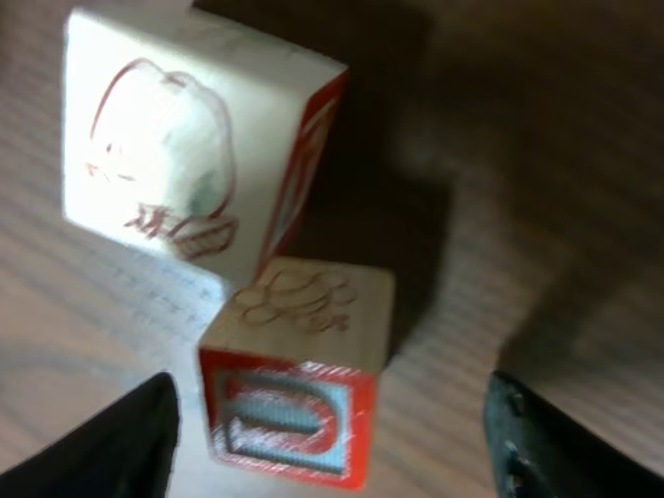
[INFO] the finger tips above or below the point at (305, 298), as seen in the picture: below
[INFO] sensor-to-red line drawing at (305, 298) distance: 0.081 m
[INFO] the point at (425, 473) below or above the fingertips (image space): below
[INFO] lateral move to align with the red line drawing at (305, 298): left: 0.003 m
